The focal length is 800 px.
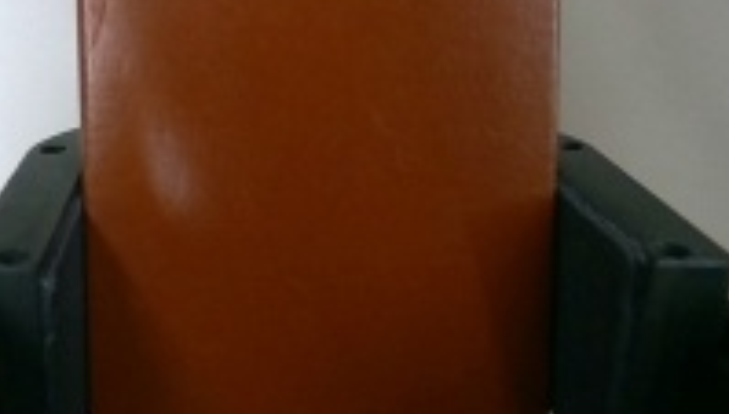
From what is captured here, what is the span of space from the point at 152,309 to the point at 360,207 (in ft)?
0.078

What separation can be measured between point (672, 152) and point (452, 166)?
77mm

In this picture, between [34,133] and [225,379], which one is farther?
[34,133]

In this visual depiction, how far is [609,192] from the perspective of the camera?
0.281 ft

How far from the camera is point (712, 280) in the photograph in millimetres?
75

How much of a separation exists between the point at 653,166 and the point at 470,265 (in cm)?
7.9

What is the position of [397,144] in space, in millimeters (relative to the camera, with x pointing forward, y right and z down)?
(82, 3, -6)

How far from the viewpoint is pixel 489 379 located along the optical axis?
8.7 cm

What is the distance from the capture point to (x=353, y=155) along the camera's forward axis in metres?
0.081

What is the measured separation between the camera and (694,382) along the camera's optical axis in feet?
0.255

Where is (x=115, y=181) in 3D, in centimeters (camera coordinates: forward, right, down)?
(7.8, -2.5, -0.3)

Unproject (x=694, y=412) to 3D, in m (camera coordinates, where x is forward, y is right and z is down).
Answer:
(0.079, 0.029, 0.018)

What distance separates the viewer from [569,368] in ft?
0.279

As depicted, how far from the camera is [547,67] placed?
0.274 ft

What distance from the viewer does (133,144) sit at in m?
0.078

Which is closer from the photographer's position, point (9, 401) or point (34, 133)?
point (9, 401)

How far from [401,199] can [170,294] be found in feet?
0.083

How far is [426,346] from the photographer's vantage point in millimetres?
85

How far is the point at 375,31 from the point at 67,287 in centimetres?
3.9
